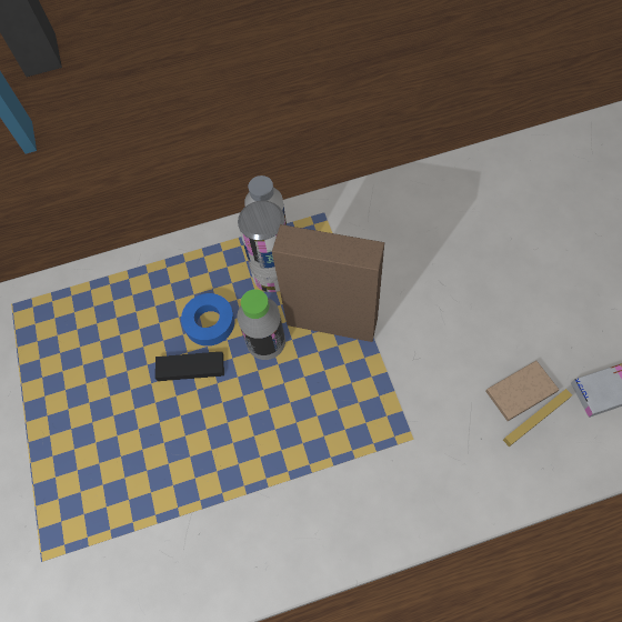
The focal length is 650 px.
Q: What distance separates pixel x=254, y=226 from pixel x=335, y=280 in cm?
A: 12
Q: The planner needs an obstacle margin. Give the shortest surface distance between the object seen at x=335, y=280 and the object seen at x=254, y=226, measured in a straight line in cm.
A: 2
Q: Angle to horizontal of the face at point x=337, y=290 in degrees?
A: 90
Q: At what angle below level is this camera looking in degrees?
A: 64
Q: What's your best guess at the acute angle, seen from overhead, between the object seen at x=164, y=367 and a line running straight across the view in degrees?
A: 4
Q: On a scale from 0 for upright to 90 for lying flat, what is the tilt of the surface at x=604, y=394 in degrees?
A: 90
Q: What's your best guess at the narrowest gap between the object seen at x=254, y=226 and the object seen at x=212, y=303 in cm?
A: 4
